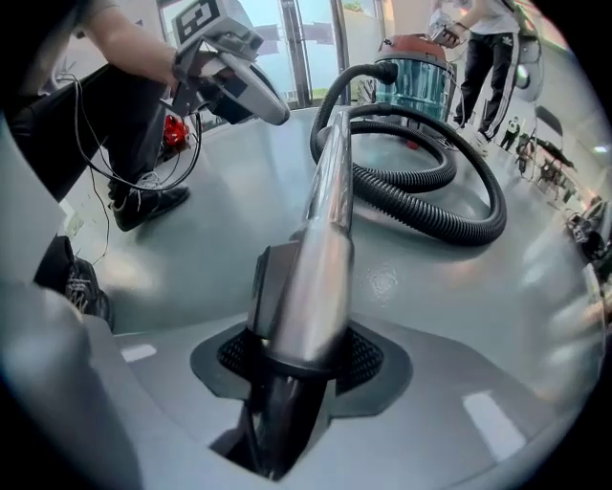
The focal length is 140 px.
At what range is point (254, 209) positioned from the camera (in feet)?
0.820

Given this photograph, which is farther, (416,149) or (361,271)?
(416,149)

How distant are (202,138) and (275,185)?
253.2cm

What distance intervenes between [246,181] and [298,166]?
13.8 cm

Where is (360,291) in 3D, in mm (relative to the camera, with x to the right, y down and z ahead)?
(60, 53, 138)

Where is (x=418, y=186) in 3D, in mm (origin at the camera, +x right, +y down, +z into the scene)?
(185, -85, 188)

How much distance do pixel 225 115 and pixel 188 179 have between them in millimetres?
442

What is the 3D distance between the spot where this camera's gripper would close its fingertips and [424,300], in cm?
13.5

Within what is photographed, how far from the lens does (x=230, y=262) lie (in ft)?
0.592

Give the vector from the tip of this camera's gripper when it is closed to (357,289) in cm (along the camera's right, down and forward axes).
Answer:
(6.3, -0.1, 3.3)

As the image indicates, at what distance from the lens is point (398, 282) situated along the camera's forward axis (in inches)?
5.37

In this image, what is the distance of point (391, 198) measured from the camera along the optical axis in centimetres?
16.7

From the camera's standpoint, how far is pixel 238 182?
1.107ft

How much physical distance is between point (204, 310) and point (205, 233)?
0.141m

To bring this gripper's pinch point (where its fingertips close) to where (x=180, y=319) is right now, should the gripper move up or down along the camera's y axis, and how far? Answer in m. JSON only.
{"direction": "down", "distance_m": 0.046}

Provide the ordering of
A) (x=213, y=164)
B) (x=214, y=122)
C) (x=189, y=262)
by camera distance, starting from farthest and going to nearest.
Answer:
(x=214, y=122) > (x=213, y=164) > (x=189, y=262)

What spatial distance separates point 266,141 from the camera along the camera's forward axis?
0.591 m

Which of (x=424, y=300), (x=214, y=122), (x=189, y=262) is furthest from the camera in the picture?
(x=214, y=122)

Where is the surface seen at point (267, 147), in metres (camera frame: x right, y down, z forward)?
(-0.139, -0.361, 0.510)

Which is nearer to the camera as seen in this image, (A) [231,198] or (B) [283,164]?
(A) [231,198]

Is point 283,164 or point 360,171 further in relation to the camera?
point 283,164

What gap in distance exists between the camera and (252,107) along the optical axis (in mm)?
122

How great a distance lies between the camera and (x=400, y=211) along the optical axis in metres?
0.164

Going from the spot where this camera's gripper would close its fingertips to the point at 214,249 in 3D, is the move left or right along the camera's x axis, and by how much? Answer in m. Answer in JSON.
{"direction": "left", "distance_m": 0.126}

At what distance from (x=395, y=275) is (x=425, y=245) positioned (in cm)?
7.0

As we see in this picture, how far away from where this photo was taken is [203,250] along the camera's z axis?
0.202m

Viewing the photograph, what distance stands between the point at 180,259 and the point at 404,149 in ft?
2.164
